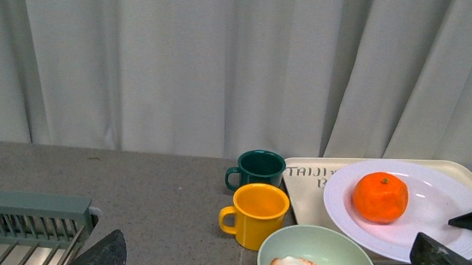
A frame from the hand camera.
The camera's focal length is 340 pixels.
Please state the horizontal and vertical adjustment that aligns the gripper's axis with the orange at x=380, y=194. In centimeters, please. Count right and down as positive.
[20.1, 19.6]
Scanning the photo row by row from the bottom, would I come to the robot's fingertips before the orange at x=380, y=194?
yes
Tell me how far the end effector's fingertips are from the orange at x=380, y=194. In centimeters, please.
43.7
